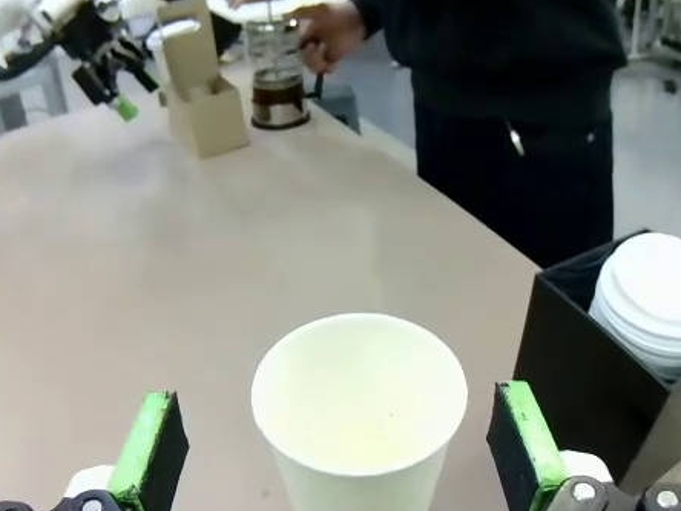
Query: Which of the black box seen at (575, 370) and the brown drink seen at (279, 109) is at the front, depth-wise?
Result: The black box
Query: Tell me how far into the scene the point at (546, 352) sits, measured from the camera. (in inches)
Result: Around 12.5 inches
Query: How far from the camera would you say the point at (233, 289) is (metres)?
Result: Around 0.545 metres
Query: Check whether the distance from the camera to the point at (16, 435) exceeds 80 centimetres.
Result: No
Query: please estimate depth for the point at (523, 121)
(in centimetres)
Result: Around 63.1 centimetres
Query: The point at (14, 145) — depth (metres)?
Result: Around 0.939 metres
